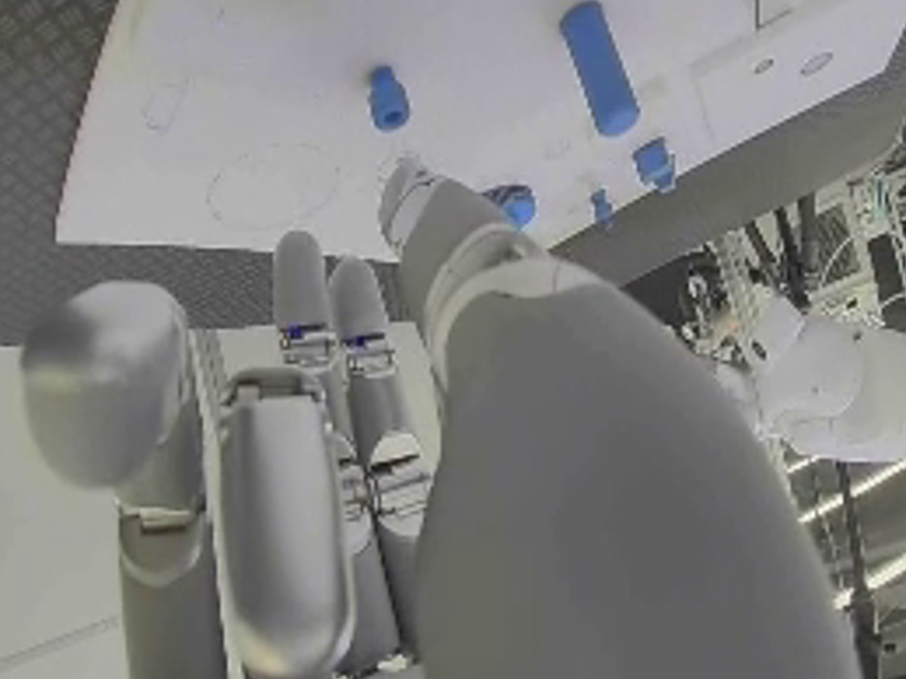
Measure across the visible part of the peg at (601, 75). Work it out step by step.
Actual size ≈ 4.4 cm
Edges: (576, 3), (622, 132)
Apparent size = √((622 - 576)² + (132 - 3)²) = 137 px
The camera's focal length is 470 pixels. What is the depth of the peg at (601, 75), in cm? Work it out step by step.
Depth = focal length × actual size / apparent size = 470 × 4.4 / 137 = 15.1 cm
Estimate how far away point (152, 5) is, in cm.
9.3
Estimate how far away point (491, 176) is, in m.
0.266
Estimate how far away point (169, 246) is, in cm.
20.8
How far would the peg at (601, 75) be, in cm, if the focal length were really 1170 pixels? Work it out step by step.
Depth = focal length × actual size / apparent size = 1170 × 4.4 / 137 = 37.6 cm
